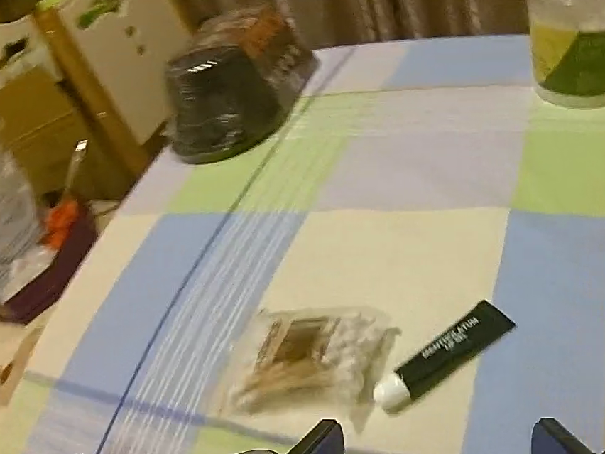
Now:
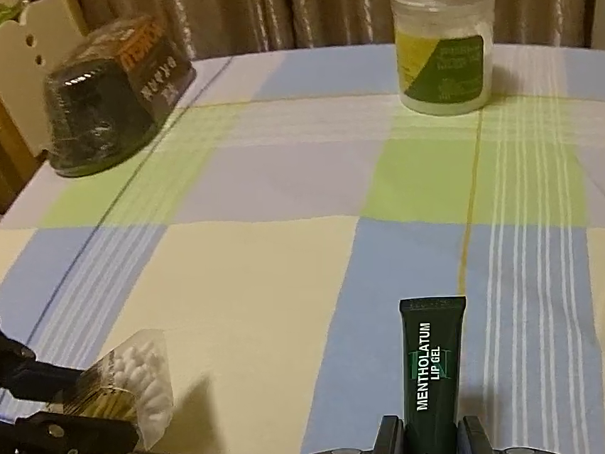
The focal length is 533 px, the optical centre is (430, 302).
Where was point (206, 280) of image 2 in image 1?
[354, 269]
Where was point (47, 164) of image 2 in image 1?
[168, 150]
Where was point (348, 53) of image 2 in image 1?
[474, 44]
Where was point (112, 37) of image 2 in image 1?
[233, 25]
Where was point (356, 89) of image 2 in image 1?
[489, 80]
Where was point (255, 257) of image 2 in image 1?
[404, 246]
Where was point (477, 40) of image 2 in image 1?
out of view
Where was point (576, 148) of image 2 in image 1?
out of view
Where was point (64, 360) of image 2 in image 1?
[200, 346]
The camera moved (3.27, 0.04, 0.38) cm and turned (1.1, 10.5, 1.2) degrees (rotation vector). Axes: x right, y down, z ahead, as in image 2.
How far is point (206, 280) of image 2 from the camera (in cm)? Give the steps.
Match in image 1: (354, 269)
Lens distortion: too large to triangulate
Depth by eye ≈ 31.3 cm
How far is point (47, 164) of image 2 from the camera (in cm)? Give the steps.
Match in image 1: (168, 150)
Lens distortion: too large to triangulate
Depth by eye ≈ 42.3 cm
